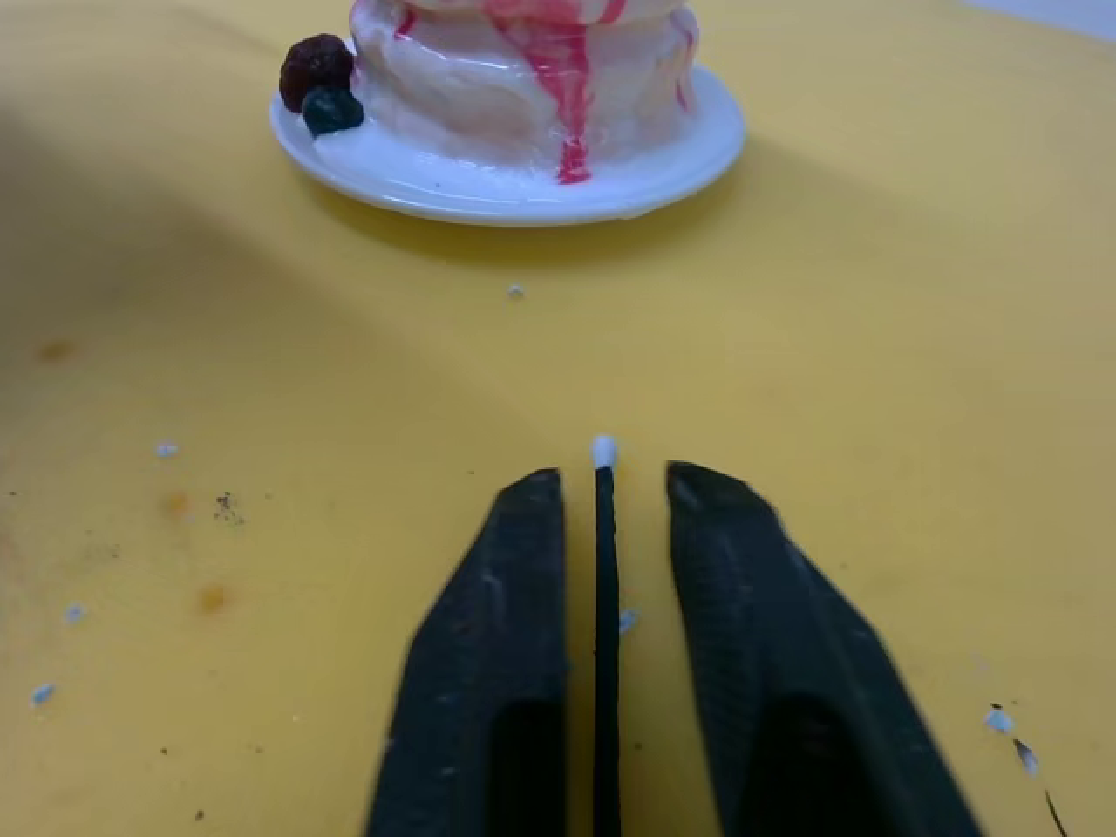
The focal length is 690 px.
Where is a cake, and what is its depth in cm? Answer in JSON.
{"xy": [560, 88], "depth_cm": 14.4}
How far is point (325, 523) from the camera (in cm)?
10.2
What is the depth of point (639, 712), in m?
0.083
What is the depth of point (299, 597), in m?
0.094
